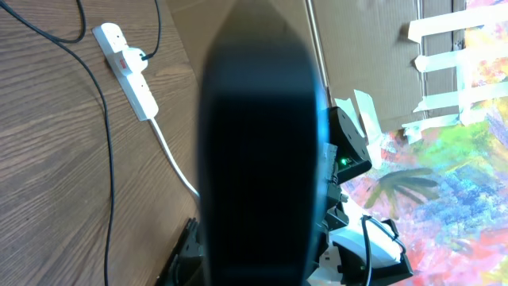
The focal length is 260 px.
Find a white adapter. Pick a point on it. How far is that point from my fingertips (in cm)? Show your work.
Where the fingertips would meet: pixel (251, 235), depth ≈ 9.5 cm
White adapter: pixel (128, 64), depth ≈ 50.7 cm
Ahead = object depth - fingertip depth = 50.7 - 9.5 = 41.2 cm
Right of the fingertips ≈ -24.9 cm
Down from the fingertips ≈ -18.9 cm
Distance = sqrt(ahead^2 + right^2 + down^2) = sqrt(41.2^2 + (-24.9)^2 + (-18.9)^2) = 51.7 cm
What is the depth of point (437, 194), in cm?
105.3
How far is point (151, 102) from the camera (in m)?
0.592
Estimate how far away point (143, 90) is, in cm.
57.3
